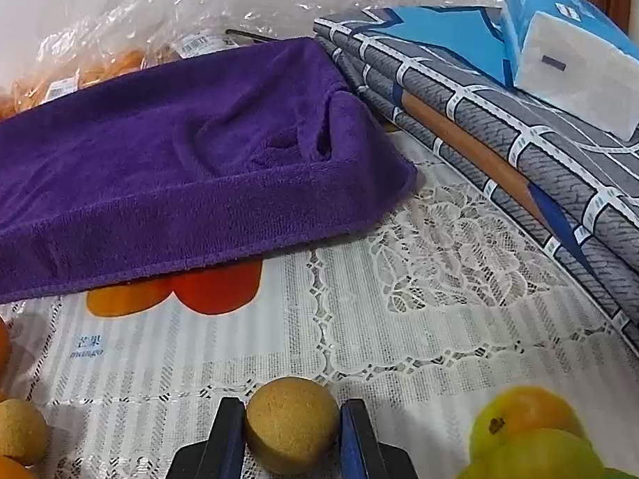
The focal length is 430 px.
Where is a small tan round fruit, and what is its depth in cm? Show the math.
Location: (291, 433)
Opposite edges: (292, 376), (292, 475)
Span in pixels = 475 - 376 = 99 px
Physical span ≈ 2.7 cm
Distance = focal length × physical span / span in pixels = 430 × 2.7 / 99 = 11.7 cm
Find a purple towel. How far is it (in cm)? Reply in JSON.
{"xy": [159, 177], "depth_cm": 23.1}
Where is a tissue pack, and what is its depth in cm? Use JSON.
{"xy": [574, 51], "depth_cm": 17.3}
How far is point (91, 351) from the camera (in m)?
0.163
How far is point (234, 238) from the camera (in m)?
0.171
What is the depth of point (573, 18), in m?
0.166
